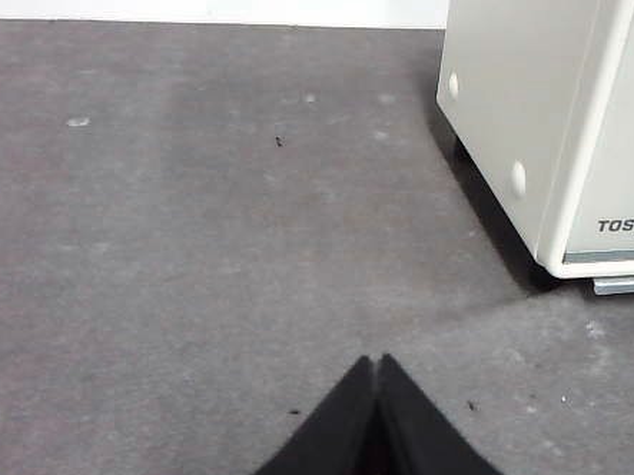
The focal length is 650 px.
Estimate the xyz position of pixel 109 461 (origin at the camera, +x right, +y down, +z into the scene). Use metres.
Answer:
(-0.075, 0.082, 0.249)

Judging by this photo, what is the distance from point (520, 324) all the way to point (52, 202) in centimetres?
27.1

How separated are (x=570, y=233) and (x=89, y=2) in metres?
0.548

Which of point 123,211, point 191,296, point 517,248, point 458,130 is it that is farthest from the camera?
point 458,130

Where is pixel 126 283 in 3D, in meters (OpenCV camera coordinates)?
(-0.093, 0.023, 0.333)

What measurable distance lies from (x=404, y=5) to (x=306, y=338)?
47.9cm

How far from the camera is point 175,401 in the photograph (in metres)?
0.272

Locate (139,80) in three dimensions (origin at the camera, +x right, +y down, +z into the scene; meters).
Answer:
(-0.145, -0.129, 0.548)

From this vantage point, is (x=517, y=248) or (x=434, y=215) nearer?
(x=517, y=248)

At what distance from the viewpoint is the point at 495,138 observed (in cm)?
34.6

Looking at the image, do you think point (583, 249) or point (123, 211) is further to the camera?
point (123, 211)

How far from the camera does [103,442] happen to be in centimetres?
25.6

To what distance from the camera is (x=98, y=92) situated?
52.6 centimetres

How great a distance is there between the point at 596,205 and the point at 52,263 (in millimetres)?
267

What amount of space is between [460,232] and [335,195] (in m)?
0.083

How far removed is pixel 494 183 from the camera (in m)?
0.352

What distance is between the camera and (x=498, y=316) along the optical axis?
1.035 feet

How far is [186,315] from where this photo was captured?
0.314m

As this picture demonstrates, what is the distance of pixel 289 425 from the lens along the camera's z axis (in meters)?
0.262

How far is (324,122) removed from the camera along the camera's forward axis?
19.58 inches

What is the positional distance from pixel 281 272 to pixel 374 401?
0.241 metres

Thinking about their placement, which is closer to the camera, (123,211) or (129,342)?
(129,342)

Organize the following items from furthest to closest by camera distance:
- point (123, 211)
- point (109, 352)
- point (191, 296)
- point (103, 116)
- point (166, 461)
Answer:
point (103, 116) → point (123, 211) → point (191, 296) → point (109, 352) → point (166, 461)
